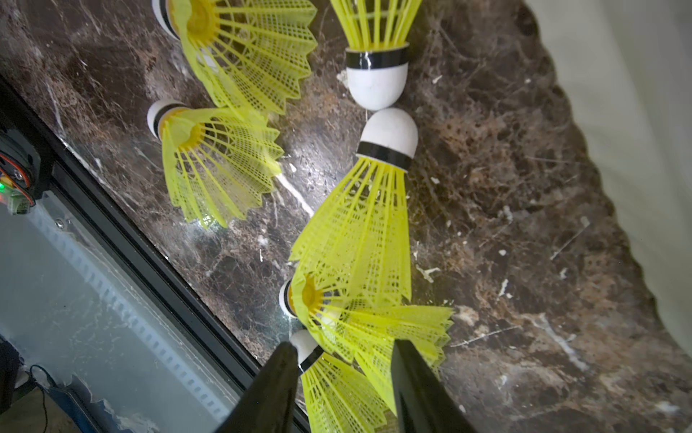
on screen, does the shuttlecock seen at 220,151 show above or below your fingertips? The shuttlecock seen at 220,151 appears above the fingertips in the photo.
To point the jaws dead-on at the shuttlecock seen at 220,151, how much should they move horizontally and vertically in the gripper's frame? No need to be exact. It's 3 inches left and 2 inches up in the gripper's frame.
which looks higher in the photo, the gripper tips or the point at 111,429 In the photo, the gripper tips appear higher than the point at 111,429.
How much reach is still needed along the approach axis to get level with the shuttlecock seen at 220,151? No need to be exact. Looks like 4 inches.
